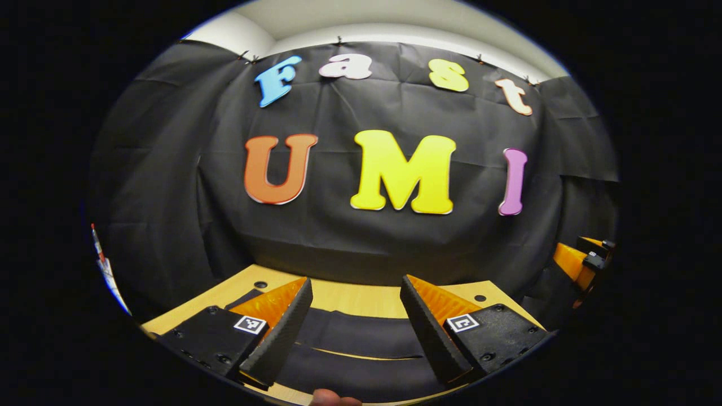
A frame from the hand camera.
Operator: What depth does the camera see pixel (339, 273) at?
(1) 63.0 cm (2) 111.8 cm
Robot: 1
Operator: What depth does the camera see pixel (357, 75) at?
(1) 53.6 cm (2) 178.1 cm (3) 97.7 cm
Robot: 1
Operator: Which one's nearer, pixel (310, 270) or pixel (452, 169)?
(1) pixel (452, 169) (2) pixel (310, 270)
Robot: 1
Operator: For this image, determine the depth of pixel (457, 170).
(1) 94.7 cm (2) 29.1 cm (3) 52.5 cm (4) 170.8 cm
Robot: 3
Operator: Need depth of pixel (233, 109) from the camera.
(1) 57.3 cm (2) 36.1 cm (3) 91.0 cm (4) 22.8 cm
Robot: 1
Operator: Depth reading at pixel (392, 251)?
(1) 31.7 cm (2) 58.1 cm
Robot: 2
